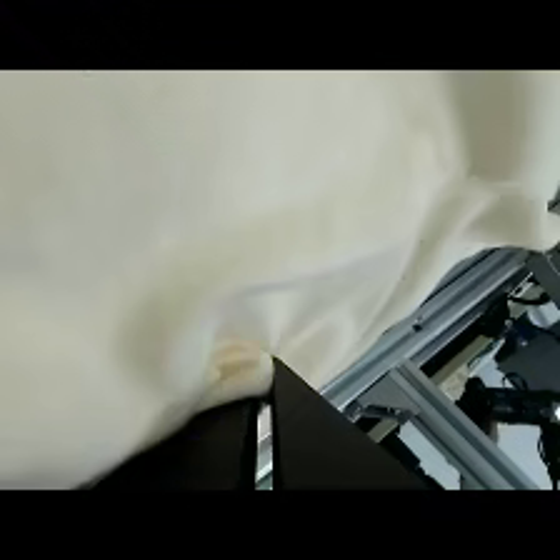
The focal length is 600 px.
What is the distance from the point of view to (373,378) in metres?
0.359

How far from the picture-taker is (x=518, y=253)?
1.465 ft

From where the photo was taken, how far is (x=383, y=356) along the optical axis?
368 mm

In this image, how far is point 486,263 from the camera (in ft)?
1.407

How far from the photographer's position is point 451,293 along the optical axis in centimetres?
40.5

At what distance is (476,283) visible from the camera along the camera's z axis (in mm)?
419

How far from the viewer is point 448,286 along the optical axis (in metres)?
0.406

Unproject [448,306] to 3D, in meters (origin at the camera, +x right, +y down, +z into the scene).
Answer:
(0.125, 0.011, 0.401)

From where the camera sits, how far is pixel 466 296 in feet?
1.351

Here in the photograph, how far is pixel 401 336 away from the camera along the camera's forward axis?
0.375m

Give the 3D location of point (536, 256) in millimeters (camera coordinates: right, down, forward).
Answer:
(205, -25, 447)
